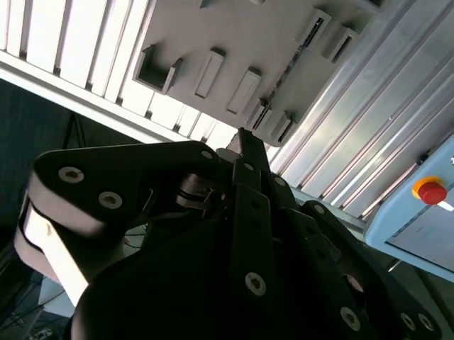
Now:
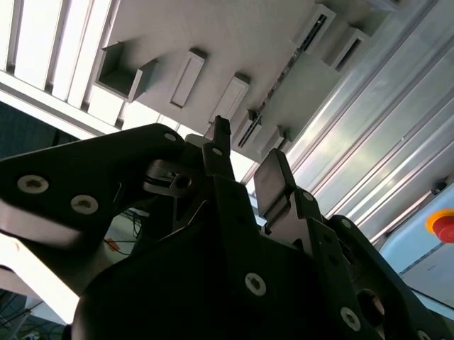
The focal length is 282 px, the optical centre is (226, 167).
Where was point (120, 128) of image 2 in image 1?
[150, 119]
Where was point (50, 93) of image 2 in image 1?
[89, 90]
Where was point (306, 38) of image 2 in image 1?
[307, 37]
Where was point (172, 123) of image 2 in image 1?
[194, 112]
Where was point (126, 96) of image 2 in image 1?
[161, 90]
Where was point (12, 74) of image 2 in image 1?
[58, 76]
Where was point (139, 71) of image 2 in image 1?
[172, 69]
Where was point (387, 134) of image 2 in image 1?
[377, 114]
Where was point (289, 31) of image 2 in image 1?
[293, 31]
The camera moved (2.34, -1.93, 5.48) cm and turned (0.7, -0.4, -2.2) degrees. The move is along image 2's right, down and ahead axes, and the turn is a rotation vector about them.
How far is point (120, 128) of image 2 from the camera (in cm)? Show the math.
In image 1: (150, 119)
Lens distortion: small
Without the rotation = (150, 119) rotated by (-0.7, 0.4, 2.2) degrees = (154, 120)
Parallax in x = 154 - 120 = 34 px
Pixels from centre = 154 - 226 = -72 px
Depth = (focal length * move right - pixels from centre * move ahead) / parallax = (282 * 2.34 - (-72) * 5.48) / 34 = (659.88 - (-394.56)) / 34 = 1054.44 / 34 = 31.0 cm
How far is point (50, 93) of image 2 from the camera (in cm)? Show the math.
In image 1: (89, 90)
Lens distortion: small
Without the rotation = (89, 90) rotated by (-0.7, 0.4, 2.2) degrees = (95, 89)
Parallax in x = 95 - 50 = 45 px
Pixels from centre = 95 - 226 = -131 px
Depth = (focal length * move right - pixels from centre * move ahead) / parallax = (282 * 2.34 - (-131) * 5.48) / 45 = (659.88 - (-717.88)) / 45 = 1377.76 / 45 = 30.6 cm
